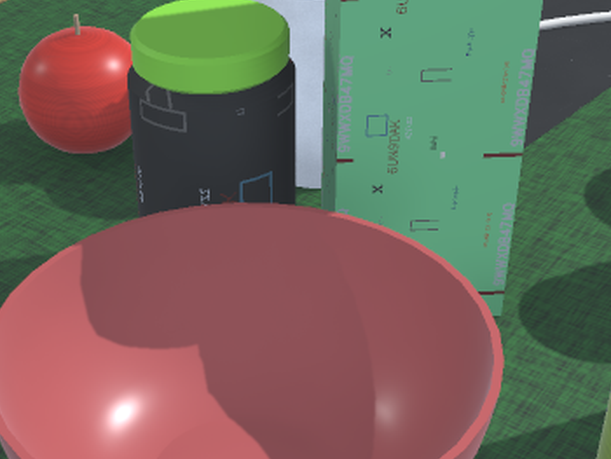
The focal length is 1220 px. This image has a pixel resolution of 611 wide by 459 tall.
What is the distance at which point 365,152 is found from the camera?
0.48 metres

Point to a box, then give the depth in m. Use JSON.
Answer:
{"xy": [433, 23], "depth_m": 0.449}

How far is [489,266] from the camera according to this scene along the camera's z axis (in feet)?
1.67

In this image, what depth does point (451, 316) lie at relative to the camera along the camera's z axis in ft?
1.43

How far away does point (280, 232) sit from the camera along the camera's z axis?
1.548ft

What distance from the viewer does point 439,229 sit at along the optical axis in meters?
0.50

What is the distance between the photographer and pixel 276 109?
48.5cm

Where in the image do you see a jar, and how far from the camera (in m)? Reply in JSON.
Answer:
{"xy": [212, 105], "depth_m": 0.471}

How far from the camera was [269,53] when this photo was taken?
0.47 metres
